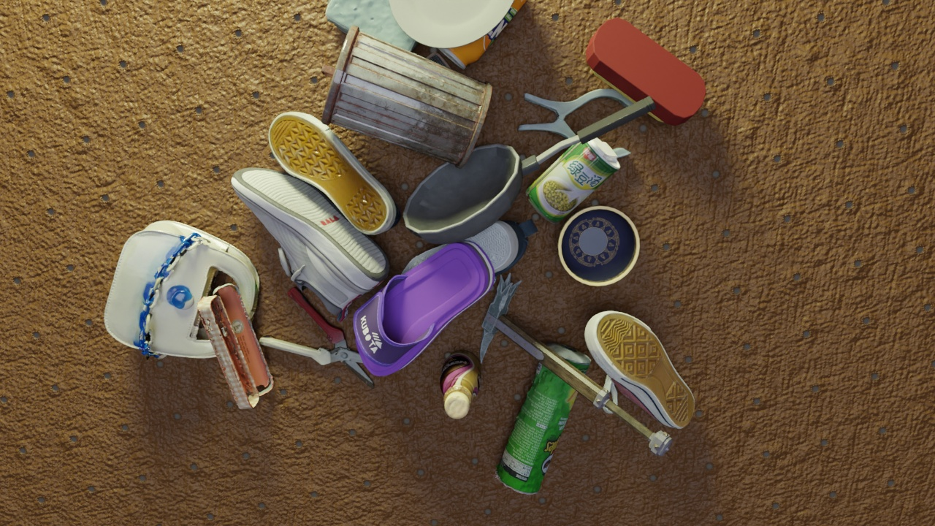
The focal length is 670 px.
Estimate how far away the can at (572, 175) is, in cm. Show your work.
Edges: (545, 219), (623, 148)
Real size across the line of sight ~ 14.5 cm
Size in pixels = sqrt((623 - 545)**2 + (219 - 148)**2) = 105 px
Distance = focal length * real size / size in pixels = 670 * 14.5 / 105 = 92.5 cm
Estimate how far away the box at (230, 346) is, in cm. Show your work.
Edges: (213, 290), (258, 401)
Real size across the line of sight ~ 17.6 cm
Size in pixels = sqrt((258 - 213)**2 + (401 - 290)**2) = 120 px
Distance = focal length * real size / size in pixels = 670 * 17.6 / 120 = 98.3 cm
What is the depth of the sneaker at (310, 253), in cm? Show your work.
Edges: (236, 171), (367, 292)
Real size across the line of sight ~ 25.7 cm
Size in pixels = sqrt((367 - 236)**2 + (292 - 171)**2) = 178 px
Distance = focal length * real size / size in pixels = 670 * 25.7 / 178 = 96.7 cm
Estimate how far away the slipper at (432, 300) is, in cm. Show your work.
Edges: (362, 362), (483, 250)
Real size across the line of sight ~ 22.5 cm
Size in pixels = sqrt((483 - 362)**2 + (362 - 250)**2) = 165 px
Distance = focal length * real size / size in pixels = 670 * 22.5 / 165 = 91.4 cm
